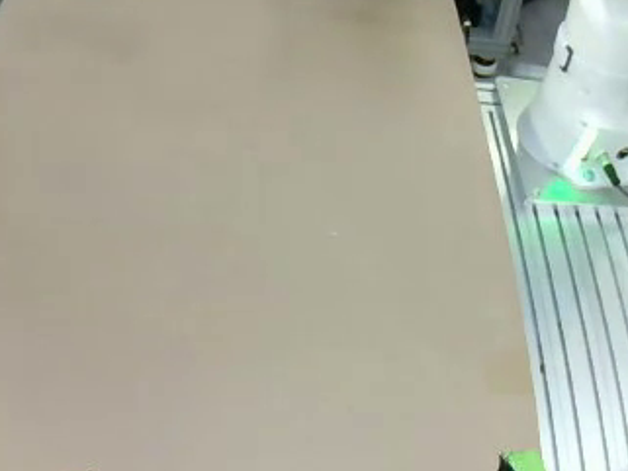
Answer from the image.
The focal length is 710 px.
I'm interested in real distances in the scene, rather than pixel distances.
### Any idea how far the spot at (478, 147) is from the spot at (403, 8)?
10.2 inches

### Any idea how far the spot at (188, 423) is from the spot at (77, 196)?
10.4 inches

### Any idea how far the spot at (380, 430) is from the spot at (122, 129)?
16.2 inches

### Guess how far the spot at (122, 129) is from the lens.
28.5 inches

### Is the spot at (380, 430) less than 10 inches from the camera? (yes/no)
no

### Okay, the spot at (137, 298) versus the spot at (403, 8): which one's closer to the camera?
the spot at (137, 298)

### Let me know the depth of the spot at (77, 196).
26.1 inches

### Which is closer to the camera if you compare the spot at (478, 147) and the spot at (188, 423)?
the spot at (188, 423)

